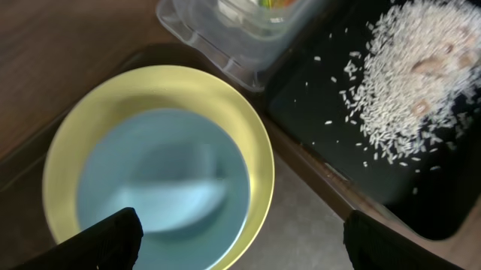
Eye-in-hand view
In image terms, the vertical direction the light blue bowl at x=166, y=169 must move to reach the yellow plate at x=159, y=86 is up.
The gripper is, relative to the light blue bowl at x=166, y=169 in this image, on the right.
From the camera's view, the hand is located, with respect to the yellow plate at x=159, y=86, on the right.
